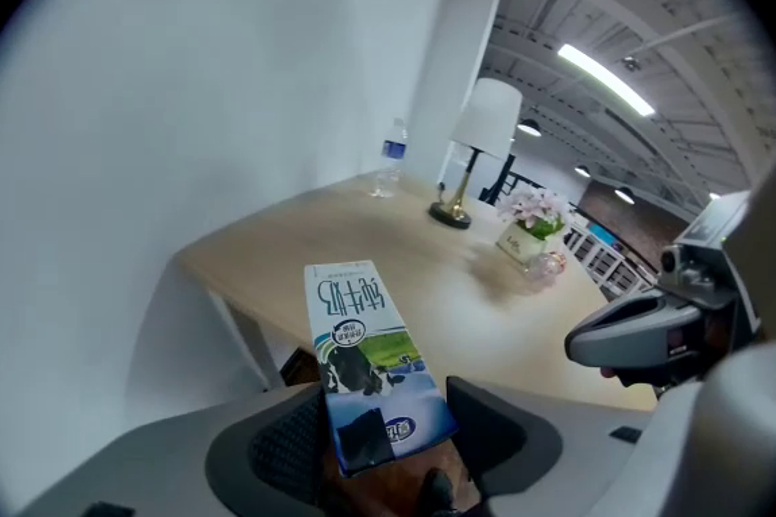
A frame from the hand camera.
the small carton at column 389, row 413 or the bottle at column 396, row 139 in front: The small carton
the small carton at column 389, row 413 - width: 4.4 cm
3D distance between the small carton at column 389, row 413 and the bottle at column 396, row 139: 60.6 cm
